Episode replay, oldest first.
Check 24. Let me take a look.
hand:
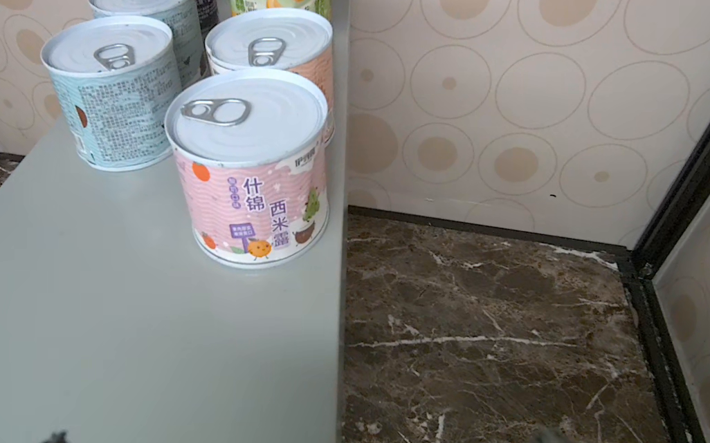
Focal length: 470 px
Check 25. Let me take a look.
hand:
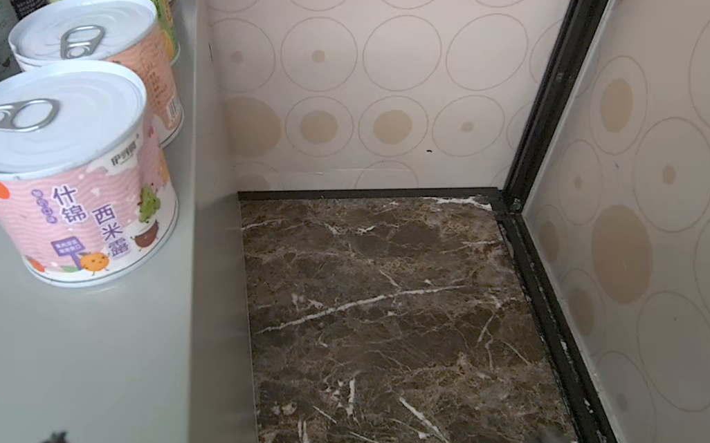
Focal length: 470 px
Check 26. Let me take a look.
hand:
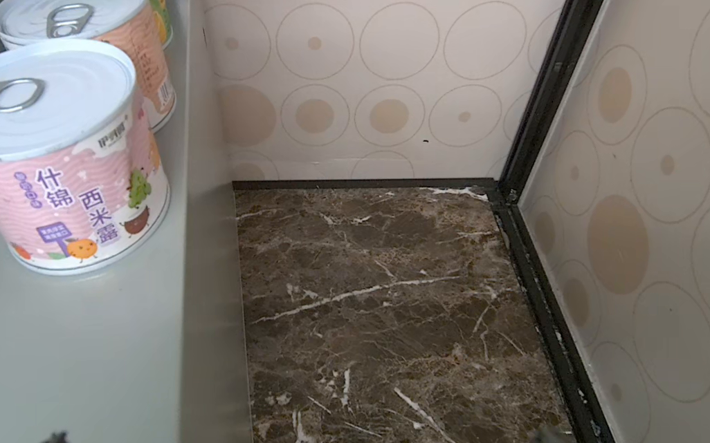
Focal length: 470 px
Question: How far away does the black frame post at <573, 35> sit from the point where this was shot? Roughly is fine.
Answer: Around 0.60 m

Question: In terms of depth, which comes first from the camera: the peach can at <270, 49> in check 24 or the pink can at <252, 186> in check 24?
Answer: The pink can

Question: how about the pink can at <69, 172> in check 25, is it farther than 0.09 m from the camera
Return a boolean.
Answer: True

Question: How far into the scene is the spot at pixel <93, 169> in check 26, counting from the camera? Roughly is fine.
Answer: Around 0.16 m

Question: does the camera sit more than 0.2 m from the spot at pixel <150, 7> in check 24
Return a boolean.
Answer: True

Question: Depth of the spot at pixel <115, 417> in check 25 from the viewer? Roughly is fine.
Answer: Around 0.16 m

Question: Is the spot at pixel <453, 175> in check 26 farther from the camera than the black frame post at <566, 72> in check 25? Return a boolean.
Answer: True

